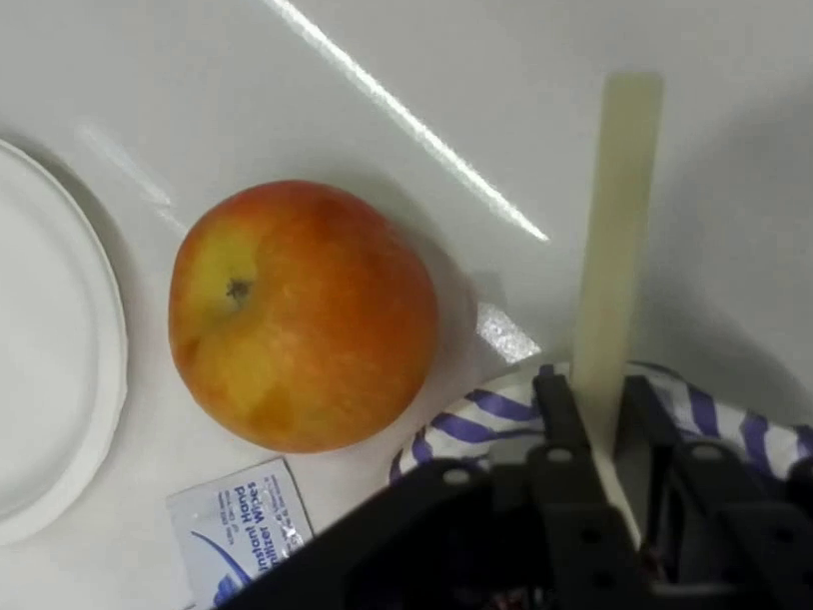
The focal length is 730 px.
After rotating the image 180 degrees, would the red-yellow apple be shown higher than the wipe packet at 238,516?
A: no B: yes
A
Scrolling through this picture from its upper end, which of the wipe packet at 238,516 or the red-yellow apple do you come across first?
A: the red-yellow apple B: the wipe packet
A
